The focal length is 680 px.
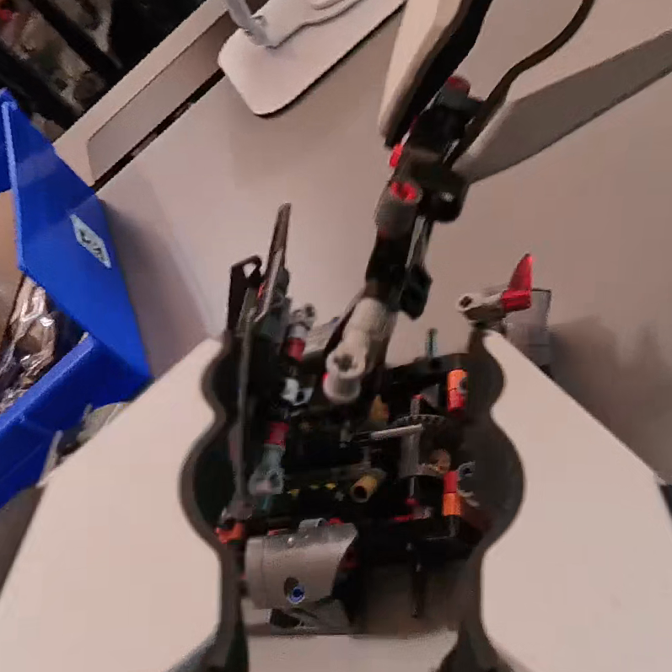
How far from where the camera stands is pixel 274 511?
0.825 ft

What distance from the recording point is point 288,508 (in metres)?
0.250

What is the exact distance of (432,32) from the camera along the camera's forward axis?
0.466 feet

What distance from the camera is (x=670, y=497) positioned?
0.285 feet

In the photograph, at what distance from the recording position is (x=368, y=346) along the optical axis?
13.4 centimetres

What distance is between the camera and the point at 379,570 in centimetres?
25.2

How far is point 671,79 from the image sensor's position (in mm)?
313

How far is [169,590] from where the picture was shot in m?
0.074

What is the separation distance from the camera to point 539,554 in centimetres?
7.8
